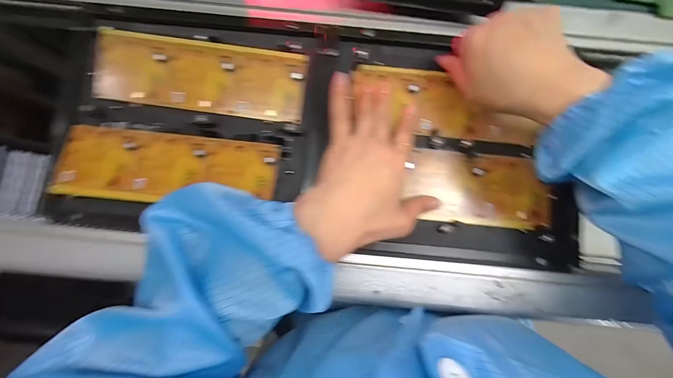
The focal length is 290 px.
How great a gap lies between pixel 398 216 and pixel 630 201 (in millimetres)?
152

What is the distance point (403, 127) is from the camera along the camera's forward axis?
28.9cm

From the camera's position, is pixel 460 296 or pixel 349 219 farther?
pixel 460 296

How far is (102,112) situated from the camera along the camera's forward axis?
30.1 cm

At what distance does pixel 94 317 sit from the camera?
8.89 inches

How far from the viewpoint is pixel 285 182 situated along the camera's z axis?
0.300m

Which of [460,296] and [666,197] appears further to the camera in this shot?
[460,296]

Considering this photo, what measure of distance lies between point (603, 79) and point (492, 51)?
7.7 cm

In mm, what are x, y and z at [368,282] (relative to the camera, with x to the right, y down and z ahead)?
(32, 92, 287)

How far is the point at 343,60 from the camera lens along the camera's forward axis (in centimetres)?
31.0

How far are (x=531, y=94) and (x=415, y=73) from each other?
0.125m

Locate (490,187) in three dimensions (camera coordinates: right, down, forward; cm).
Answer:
(16.1, -0.1, 30.5)

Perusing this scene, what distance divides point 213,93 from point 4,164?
0.428 meters

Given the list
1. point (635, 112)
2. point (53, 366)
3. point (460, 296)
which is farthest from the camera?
point (460, 296)

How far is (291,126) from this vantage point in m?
0.301

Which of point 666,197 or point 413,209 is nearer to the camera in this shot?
point 666,197

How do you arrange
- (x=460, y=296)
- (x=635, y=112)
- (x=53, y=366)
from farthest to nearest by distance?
(x=460, y=296) → (x=53, y=366) → (x=635, y=112)

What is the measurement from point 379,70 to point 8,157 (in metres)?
0.591

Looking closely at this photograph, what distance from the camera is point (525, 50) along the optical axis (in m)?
0.224

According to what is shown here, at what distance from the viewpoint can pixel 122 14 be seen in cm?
30.4

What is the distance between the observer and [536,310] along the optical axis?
0.928 ft

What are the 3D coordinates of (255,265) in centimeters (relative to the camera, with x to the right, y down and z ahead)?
(-5.4, 5.2, 19.6)

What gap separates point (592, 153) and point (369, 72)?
206 mm
